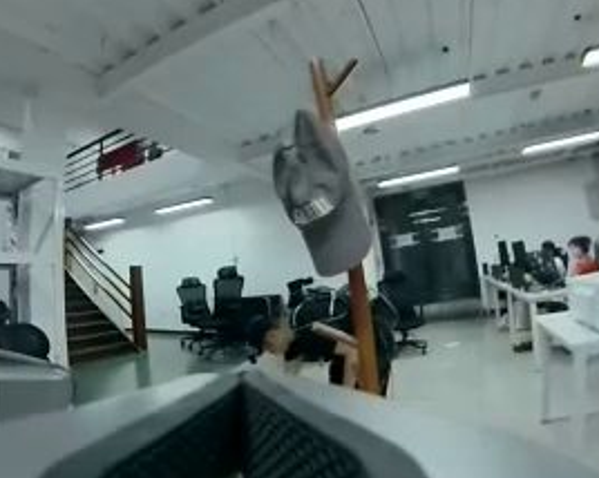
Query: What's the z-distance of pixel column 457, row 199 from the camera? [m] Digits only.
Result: 5.44
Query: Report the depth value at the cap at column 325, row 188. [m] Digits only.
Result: 0.53
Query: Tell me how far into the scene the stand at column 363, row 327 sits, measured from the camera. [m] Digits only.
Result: 0.60
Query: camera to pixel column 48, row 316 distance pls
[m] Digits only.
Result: 1.56
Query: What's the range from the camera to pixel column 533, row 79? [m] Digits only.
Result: 2.77
